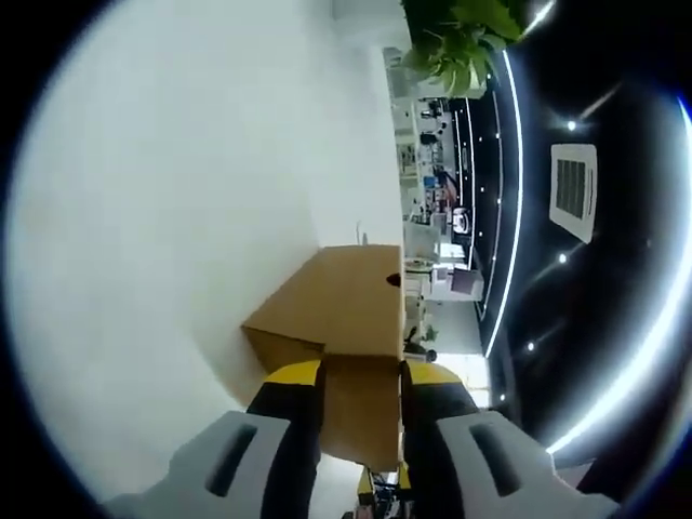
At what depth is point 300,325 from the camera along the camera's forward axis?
13.5cm

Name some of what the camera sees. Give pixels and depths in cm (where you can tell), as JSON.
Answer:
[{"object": "green plant", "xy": [460, 43]}, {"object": "brown cardboard shoe box", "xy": [337, 305], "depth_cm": 14.9}, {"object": "white table", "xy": [162, 238]}]

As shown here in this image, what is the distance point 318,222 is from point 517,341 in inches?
174.46

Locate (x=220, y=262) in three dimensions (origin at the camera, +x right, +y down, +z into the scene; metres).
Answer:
(-0.090, -0.001, 0.129)

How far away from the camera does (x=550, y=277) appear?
2310 mm

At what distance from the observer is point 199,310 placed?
0.364ft

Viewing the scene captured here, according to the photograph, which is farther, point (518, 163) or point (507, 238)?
point (507, 238)

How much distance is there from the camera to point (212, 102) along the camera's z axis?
99 mm

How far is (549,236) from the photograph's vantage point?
229.3cm

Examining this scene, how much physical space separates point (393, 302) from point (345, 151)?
279 millimetres

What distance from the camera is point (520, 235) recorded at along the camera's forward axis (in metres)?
3.262

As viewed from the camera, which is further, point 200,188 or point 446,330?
point 446,330

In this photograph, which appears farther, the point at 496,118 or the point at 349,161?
the point at 496,118

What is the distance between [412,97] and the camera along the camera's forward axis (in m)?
2.066

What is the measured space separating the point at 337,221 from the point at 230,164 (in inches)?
7.62

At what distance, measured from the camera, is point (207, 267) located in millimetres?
118

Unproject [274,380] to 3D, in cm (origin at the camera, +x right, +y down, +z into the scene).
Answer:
(-3.8, 5.2, 8.8)

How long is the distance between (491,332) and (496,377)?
1.350 m
